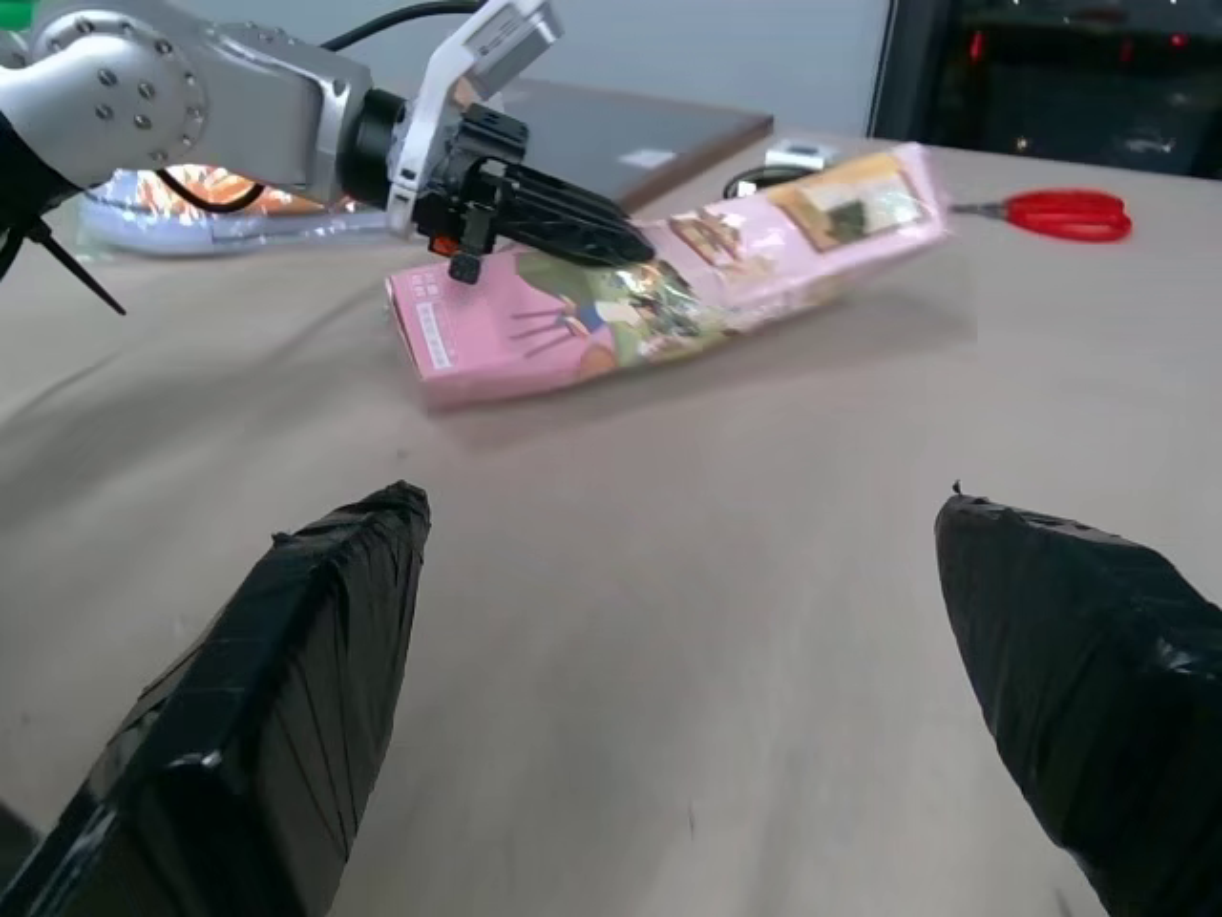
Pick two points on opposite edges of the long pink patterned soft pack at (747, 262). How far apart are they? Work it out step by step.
Physical span ≈ 26.3 cm
Edges: (408, 348), (943, 213)
Span in the image = √((943 - 408)² + (348 - 213)²) = 552 px
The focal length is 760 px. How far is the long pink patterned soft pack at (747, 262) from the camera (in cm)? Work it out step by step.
Depth = focal length × physical span / span in the image = 760 × 26.3 / 552 = 36.2 cm
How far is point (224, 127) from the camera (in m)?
0.305
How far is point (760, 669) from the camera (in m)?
0.229
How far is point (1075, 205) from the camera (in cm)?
52.8
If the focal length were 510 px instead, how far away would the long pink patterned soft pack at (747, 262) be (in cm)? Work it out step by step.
Depth = focal length × physical span / span in the image = 510 × 26.3 / 552 = 24.3 cm
